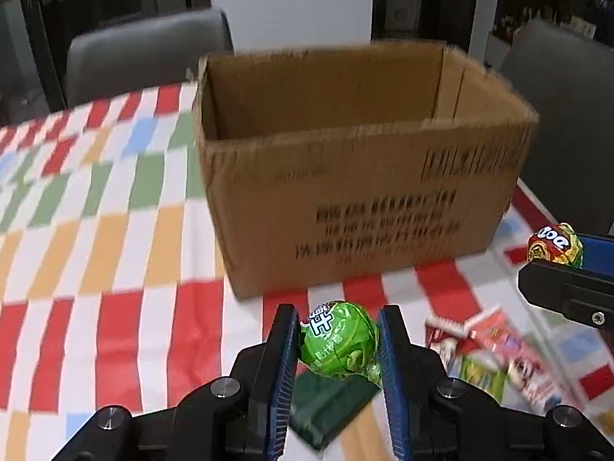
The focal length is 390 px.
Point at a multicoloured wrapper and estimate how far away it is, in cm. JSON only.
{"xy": [340, 334], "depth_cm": 10.4}
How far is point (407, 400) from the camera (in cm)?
7.6
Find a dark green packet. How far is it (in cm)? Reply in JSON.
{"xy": [326, 405], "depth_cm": 22.9}
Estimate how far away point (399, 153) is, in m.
0.225
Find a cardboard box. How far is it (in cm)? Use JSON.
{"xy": [350, 162], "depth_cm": 22.1}
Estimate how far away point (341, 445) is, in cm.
21.7
